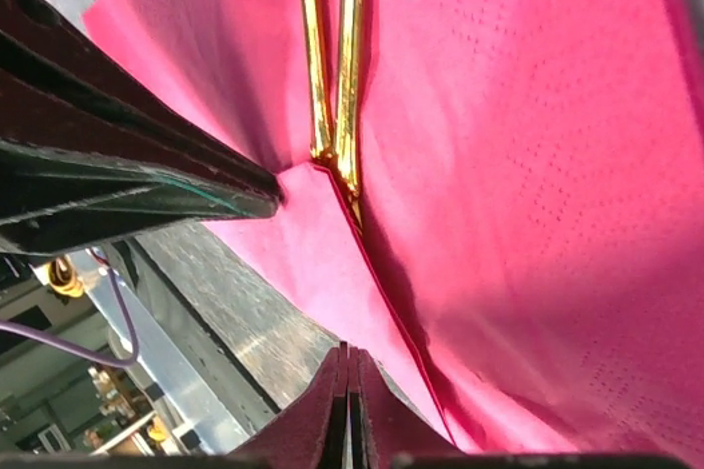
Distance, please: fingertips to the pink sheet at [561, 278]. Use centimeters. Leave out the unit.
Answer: 6.9
